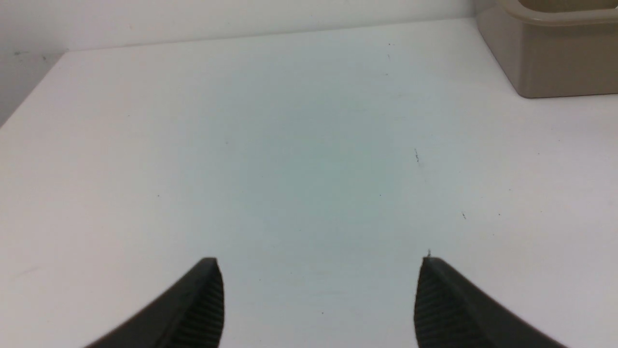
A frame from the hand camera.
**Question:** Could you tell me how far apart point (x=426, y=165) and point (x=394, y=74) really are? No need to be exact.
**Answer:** 6 inches.

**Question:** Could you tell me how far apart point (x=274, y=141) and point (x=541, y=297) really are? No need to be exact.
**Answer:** 9 inches.

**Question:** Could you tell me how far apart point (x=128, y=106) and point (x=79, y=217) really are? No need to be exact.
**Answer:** 6 inches.

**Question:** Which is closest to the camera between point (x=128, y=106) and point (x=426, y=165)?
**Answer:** Point (x=426, y=165).

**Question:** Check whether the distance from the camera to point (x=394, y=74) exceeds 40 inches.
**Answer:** No.

